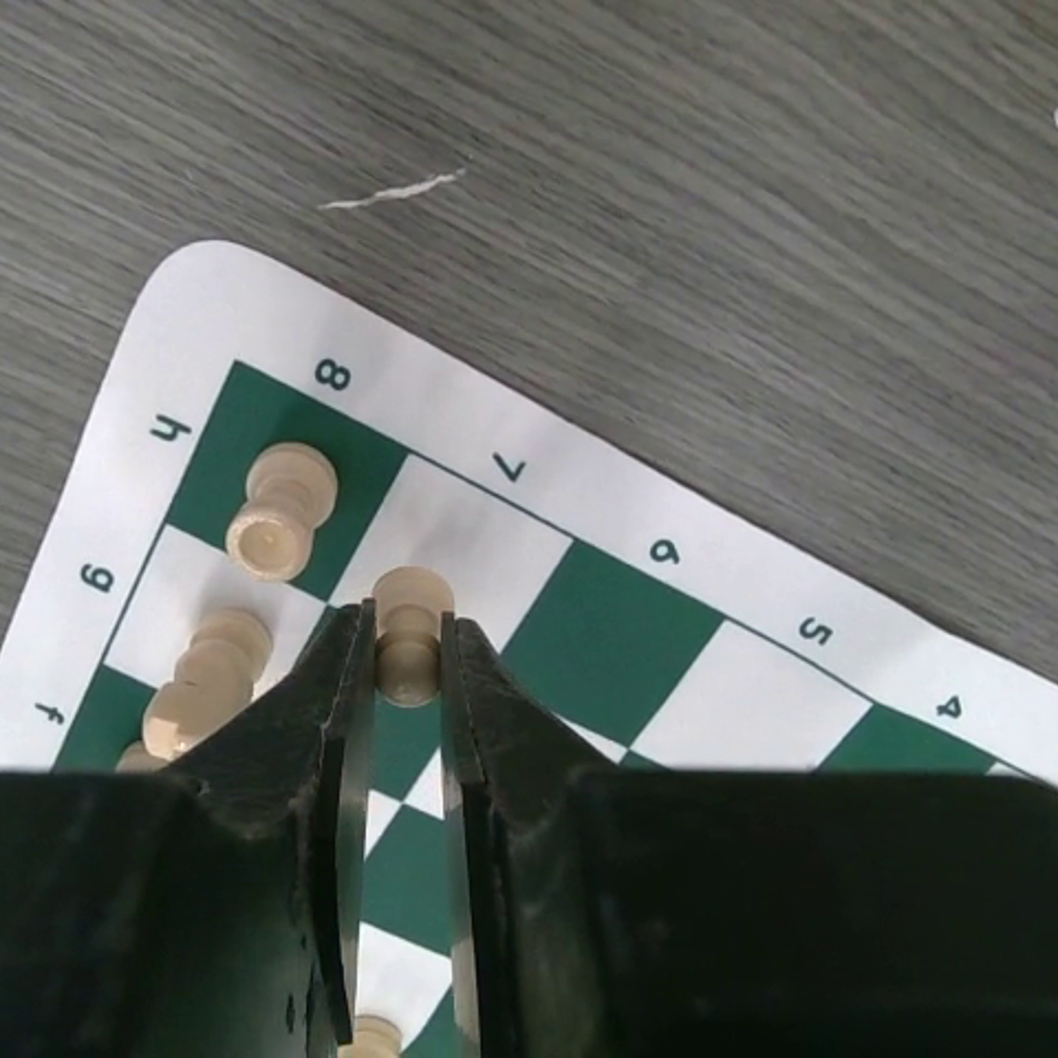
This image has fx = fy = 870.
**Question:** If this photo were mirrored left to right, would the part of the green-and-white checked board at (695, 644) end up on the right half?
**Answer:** no

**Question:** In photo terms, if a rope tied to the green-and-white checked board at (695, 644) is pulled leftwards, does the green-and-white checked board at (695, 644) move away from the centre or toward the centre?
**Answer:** toward the centre

